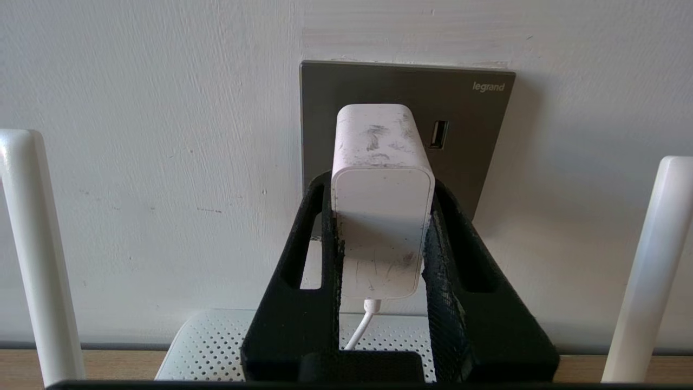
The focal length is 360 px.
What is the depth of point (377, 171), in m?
0.101
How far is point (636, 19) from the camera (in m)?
0.148
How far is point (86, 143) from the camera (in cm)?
17.0
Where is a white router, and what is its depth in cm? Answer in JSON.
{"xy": [216, 347], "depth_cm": 20.8}
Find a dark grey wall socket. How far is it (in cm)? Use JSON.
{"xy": [476, 124], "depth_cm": 15.7}
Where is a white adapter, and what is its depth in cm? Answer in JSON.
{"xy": [381, 216], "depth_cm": 10.9}
